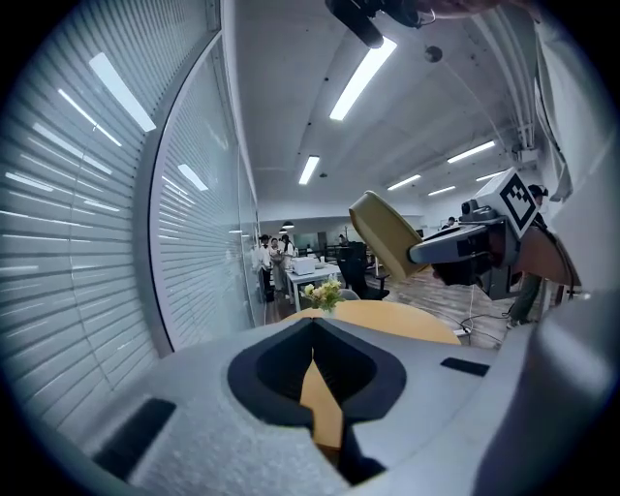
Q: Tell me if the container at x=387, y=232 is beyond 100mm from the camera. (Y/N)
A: Y
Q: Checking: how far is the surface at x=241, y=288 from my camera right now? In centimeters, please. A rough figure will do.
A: The surface at x=241, y=288 sits about 120cm away.
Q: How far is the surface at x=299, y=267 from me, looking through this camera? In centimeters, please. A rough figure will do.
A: Maybe 250cm.
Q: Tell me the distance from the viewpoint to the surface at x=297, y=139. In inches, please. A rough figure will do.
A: The depth is 117in.
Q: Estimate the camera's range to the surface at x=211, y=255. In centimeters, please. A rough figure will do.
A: Roughly 65cm.
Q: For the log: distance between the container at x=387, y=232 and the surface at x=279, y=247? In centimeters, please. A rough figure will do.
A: ~409cm
